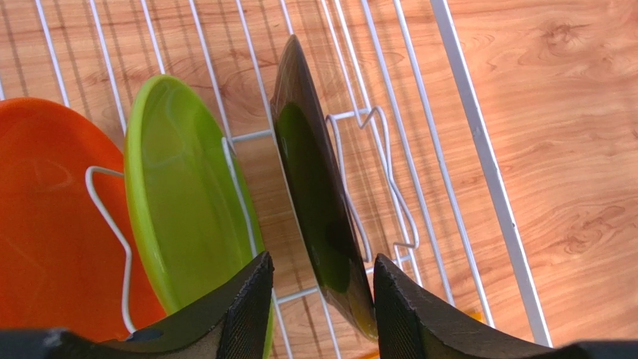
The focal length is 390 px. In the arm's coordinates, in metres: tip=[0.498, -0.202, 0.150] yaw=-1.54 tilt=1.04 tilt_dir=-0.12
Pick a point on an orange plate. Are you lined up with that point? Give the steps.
Orange plate: pixel (31, 258)
Spot straight below the gripper: (279, 264)
Error right in the image ≈ -0.106 m
Error up in the image ≈ 0.000 m
Image right, in the arm's axes = (cos(yaw), sin(yaw)) = (cos(-1.54), sin(-1.54)) = (0.031, -1.000)
Image up, in the arm's axes = (-sin(yaw), cos(yaw)) = (1.000, 0.031)
Move = error right * image right + error up * image up = -0.106 * (0.031, -1.000) + 0.000 * (1.000, 0.031) = (-0.003, 0.106) m
New position = tip + move = (0.498, -0.202) + (-0.003, 0.106) = (0.495, -0.096) m
Distance to move = sqrt((-0.003)^2 + 0.106^2) = 0.106 m
Lined up (within 0.02 m)? 0.106 >= 0.02, so no
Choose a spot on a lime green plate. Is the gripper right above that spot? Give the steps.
Lime green plate: pixel (185, 209)
Spot straight below the gripper: (279, 264)
Error right in the image ≈ -0.052 m
Error up in the image ≈ 0.021 m
Image right, in the arm's axes = (cos(yaw), sin(yaw)) = (cos(-1.54), sin(-1.54)) = (0.031, -1.000)
Image up, in the arm's axes = (-sin(yaw), cos(yaw)) = (1.000, 0.031)
Move = error right * image right + error up * image up = -0.052 * (0.031, -1.000) + 0.021 * (1.000, 0.031) = (0.019, 0.053) m
New position = tip + move = (0.498, -0.202) + (0.019, 0.053) = (0.517, -0.149) m
Distance to move = sqrt(0.019^2 + 0.053^2) = 0.056 m
Lined up (within 0.02 m)? 0.056 >= 0.02, so no
